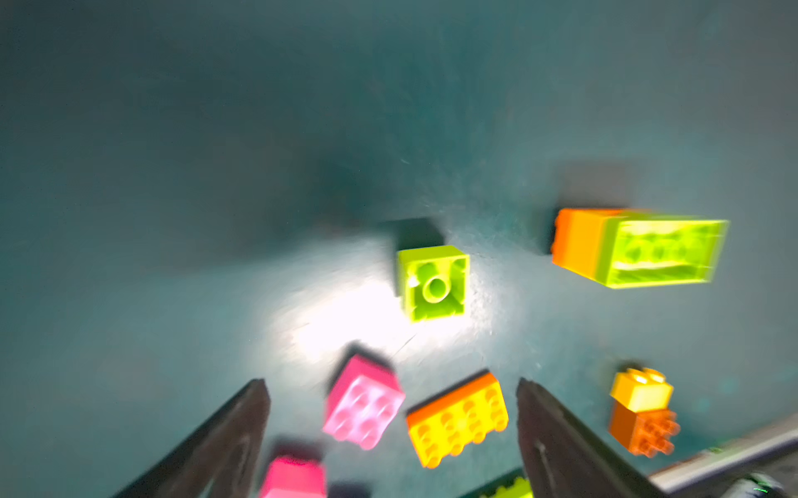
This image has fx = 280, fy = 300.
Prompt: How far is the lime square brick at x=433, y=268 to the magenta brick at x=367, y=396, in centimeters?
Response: Roughly 7.6 centimeters in a straight line.

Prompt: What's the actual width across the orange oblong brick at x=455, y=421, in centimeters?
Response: Approximately 3.4 centimeters.

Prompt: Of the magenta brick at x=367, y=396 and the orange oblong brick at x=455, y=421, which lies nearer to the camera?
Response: Pretty sure it's the magenta brick.

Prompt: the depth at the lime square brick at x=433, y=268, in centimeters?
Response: About 14.1 centimeters.

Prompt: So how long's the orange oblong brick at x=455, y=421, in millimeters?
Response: Best guess, 64 millimeters.

